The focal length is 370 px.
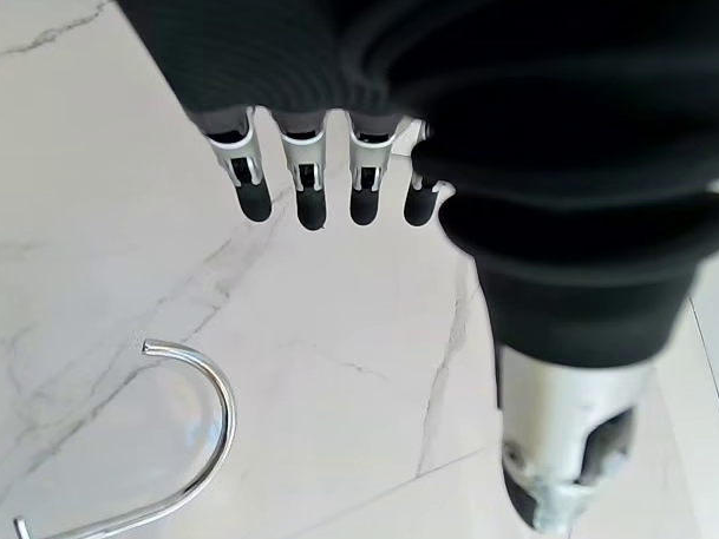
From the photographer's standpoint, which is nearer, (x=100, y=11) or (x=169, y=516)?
(x=169, y=516)

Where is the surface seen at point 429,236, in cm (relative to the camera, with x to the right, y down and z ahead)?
(15.7, -7.4, 83.8)

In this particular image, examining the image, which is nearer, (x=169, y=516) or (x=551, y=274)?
(x=551, y=274)

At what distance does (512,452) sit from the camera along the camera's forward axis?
93 mm

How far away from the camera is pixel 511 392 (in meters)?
0.083

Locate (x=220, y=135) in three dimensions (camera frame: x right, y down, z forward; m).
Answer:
(-0.047, -0.045, 0.129)

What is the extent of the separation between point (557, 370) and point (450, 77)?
5.8 centimetres

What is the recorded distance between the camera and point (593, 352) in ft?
0.221

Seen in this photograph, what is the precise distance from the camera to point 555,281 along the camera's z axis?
0.061m

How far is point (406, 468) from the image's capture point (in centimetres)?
67.6

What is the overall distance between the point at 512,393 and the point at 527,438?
0.52 inches

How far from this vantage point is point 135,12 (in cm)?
6.6

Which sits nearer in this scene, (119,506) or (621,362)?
(621,362)

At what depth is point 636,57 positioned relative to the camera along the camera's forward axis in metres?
0.045

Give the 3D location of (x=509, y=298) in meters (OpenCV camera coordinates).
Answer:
(0.029, 0.006, 0.070)

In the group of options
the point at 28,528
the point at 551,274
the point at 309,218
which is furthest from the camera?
the point at 28,528

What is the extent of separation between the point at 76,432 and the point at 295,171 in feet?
1.821

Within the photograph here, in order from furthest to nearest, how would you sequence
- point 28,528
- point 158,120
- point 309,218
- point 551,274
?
point 158,120, point 28,528, point 309,218, point 551,274

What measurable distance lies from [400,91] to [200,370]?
1.945 ft

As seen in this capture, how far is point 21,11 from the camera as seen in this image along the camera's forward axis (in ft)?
1.993

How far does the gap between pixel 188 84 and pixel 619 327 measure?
0.094 meters

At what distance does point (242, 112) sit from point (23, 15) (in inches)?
31.22

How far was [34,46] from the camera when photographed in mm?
603
